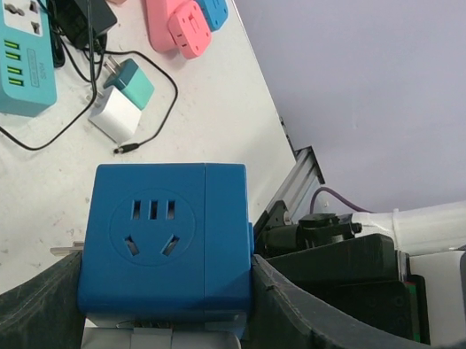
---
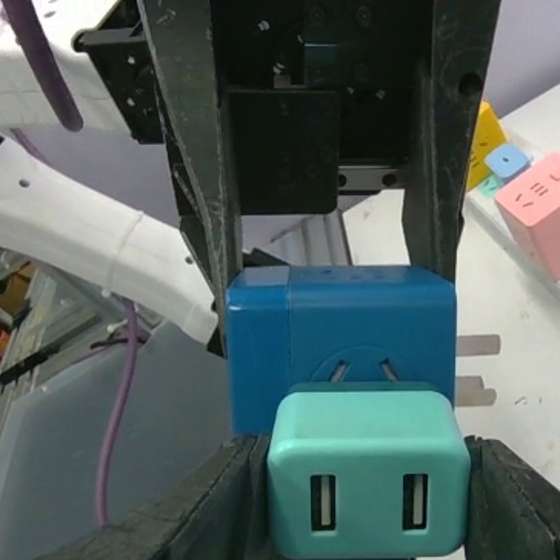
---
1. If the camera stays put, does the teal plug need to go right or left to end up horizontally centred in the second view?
left
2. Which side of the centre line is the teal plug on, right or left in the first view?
left
